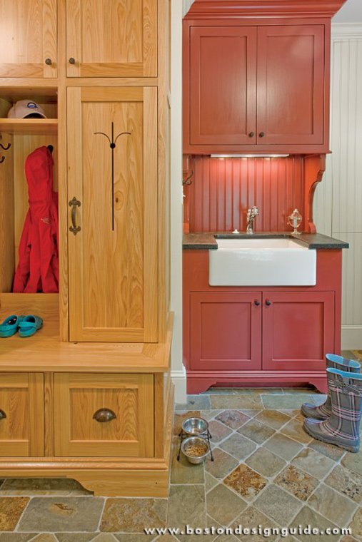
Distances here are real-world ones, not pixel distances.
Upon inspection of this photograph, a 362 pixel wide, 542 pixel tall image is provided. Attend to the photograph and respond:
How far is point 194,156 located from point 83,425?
2279mm

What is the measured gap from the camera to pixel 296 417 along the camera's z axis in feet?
8.07

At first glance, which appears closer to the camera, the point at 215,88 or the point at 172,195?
the point at 172,195

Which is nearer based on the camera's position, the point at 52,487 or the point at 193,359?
the point at 52,487

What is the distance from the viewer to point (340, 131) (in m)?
3.49

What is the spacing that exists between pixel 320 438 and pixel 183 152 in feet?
6.60

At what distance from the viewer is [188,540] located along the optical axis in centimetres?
153

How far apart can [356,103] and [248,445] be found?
2725 mm

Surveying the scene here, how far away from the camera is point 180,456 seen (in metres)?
2.04

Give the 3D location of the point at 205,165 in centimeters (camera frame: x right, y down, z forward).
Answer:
(19, -82, 345)

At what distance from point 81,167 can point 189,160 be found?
155 cm

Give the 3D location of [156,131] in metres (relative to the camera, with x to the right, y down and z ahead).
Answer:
(-0.10, -0.60, 1.92)

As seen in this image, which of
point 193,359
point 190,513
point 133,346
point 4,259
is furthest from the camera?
point 193,359

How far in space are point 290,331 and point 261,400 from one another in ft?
1.54

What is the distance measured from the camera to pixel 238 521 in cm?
162

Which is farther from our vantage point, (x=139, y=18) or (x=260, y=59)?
(x=260, y=59)

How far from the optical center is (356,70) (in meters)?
3.43

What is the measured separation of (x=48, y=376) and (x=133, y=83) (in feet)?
4.20

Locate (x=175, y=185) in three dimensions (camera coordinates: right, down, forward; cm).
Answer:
(-3, -50, 258)

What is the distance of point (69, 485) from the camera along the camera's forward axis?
72.8 inches

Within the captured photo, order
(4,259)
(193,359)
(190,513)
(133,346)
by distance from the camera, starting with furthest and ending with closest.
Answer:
(193,359) > (4,259) > (133,346) > (190,513)

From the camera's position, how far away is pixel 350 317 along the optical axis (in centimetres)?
366

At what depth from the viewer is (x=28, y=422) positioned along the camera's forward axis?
1.81 m
